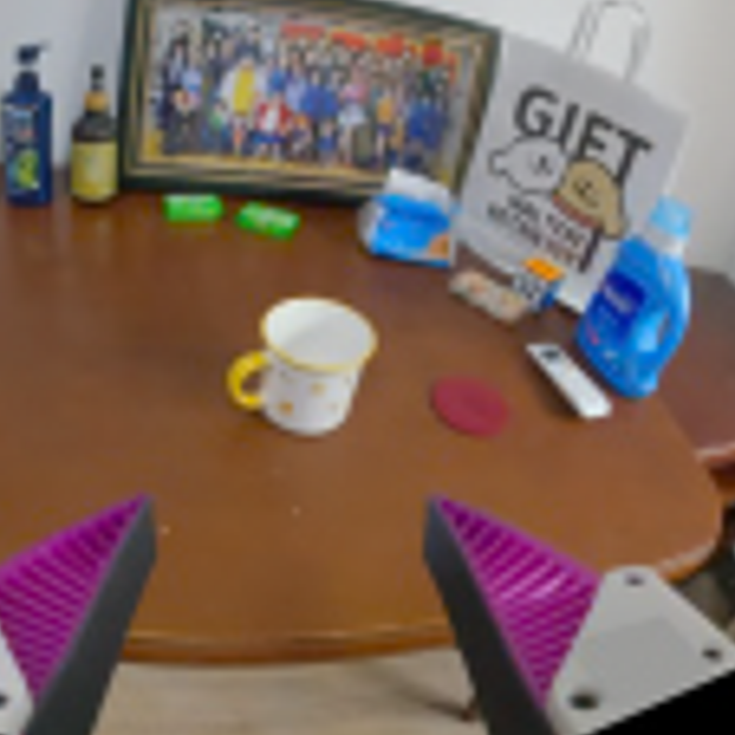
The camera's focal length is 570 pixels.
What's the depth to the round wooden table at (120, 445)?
44.6 cm.

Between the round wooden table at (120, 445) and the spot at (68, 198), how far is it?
48.9 cm.

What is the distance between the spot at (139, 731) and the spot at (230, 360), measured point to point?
77.3 cm.

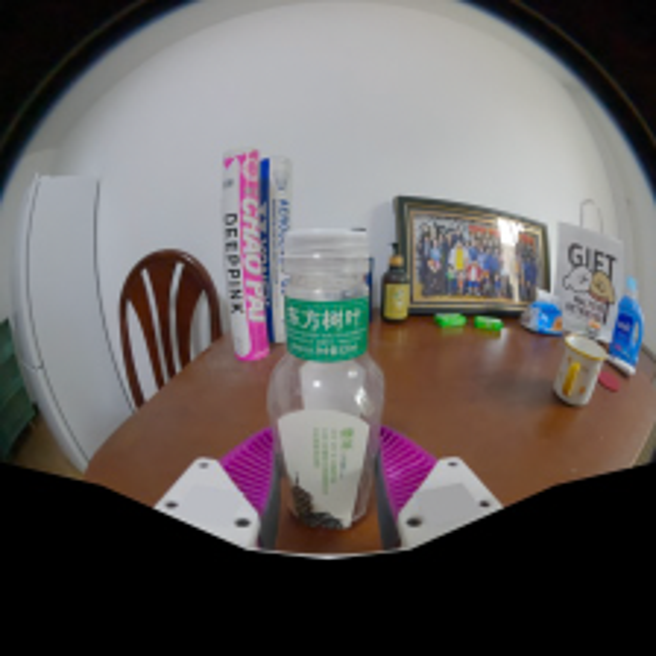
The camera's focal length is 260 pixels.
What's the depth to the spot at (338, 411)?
10.0 cm.

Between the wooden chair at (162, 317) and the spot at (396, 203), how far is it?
76.8 cm.

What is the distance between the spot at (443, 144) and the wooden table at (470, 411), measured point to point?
79.6 cm.

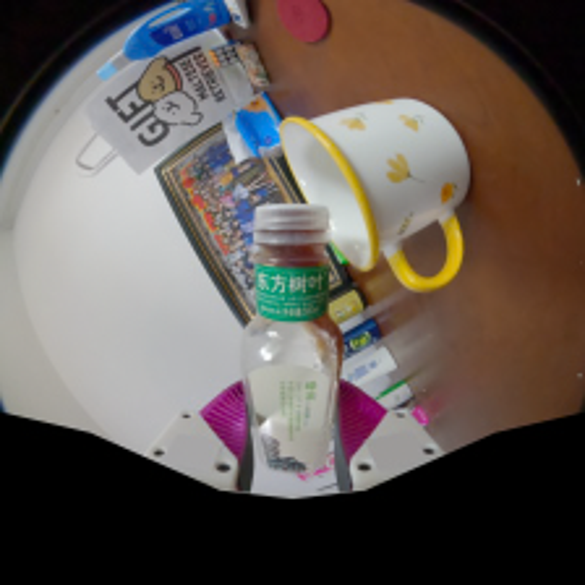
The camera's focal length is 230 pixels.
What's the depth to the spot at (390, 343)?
52.6 cm.

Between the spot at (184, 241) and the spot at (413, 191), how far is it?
68.3 cm.

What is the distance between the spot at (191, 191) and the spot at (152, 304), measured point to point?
39.8 cm.

